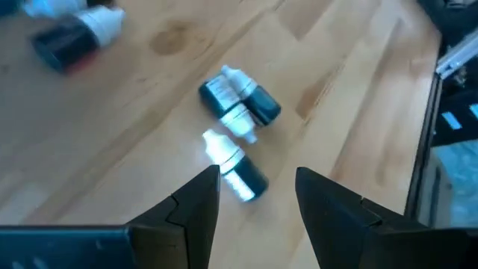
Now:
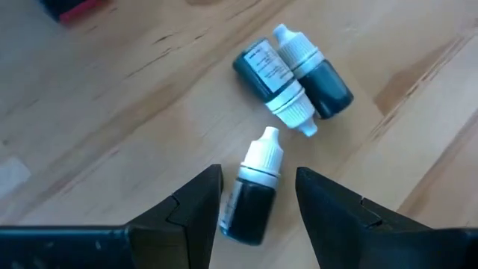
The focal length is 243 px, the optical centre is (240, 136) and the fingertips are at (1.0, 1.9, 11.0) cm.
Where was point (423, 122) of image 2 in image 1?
[329, 121]
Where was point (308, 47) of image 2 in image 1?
[246, 78]
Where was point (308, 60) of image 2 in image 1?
[248, 86]
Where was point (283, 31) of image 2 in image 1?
[227, 69]
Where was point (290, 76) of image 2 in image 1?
[238, 98]
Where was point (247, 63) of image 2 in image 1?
[208, 89]
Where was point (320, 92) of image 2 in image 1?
[259, 107]
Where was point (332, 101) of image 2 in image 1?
[269, 112]
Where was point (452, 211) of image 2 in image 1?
[359, 178]
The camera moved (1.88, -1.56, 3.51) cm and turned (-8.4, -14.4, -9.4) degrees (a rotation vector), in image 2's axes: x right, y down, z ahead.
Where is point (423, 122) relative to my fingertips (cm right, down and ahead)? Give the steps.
Match in image 1: (329, 121)
Lens distortion: small
Without the rotation = (329, 121) rotated by (8.4, 14.4, 9.4) degrees = (414, 103)
Shift in y = 103 - 122 = -19 px
Pixels from centre = 103 - 136 = -33 px
Depth = (focal length * move down - pixels from centre * move ahead) / shift = (243 * (-1.56) - (-33) * 3.51) / (-19) = (-379.08 - (-115.83)) / (-19) = -263.25 / (-19) = 13.9 cm
Right of the camera = (x - centre x) * depth / focal length = (423 - 240) * 13.9 / 243 = 10.5 cm
Down from the camera = (y - centre y) * depth / focal length = (122 - 136) * 13.9 / 243 = -0.8 cm
Offset = (right, down, depth) - fingertips = (10.5, -0.8, 13.9) - (1.0, 1.9, 11.0) = (9.5, -2.7, 2.9) cm
Between the fingers? no
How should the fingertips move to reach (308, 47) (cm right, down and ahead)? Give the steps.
Match in image 1: (246, 78)
Lens distortion: small, but the point shifts too little to triangulate reliably
Depth ≈ 10.0 cm
Right of the camera = (x - centre x) * depth / focal length = (308 - 240) * 10.0 / 243 = 2.8 cm
Down from the camera = (y - centre y) * depth / focal length = (47 - 136) * 10.0 / 243 = -3.7 cm
Offset = (right, down, depth) - fingertips = (2.8, -3.7, 10.0) - (1.0, 1.9, 11.0) = (1.8, -5.6, -1.0) cm
Between the fingers? no
